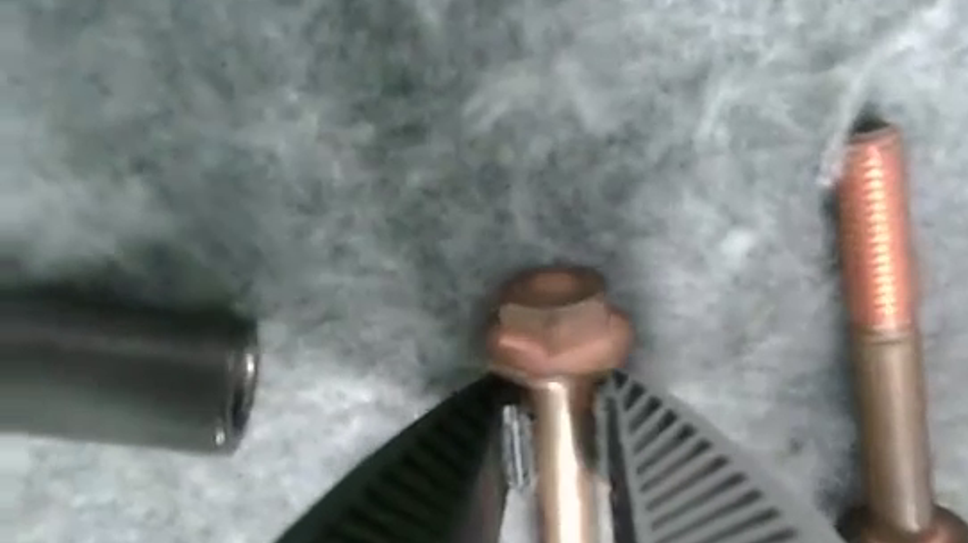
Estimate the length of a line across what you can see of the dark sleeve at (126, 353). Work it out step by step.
Actual span ≈ 2.0 cm
Edges: (117, 443), (132, 301)
Apparent span = √((132 - 117)² + (443 - 301)²) = 143 px
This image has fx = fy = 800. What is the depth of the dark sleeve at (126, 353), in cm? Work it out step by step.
Depth = focal length · actual span / apparent span = 800 · 2.0 / 143 = 11.2 cm
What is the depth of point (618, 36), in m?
0.106
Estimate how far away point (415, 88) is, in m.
0.108
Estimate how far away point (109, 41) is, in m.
0.101
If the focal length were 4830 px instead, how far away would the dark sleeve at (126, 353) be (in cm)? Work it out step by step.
Depth = focal length · actual span / apparent span = 4830 · 2.0 / 143 = 67.6 cm
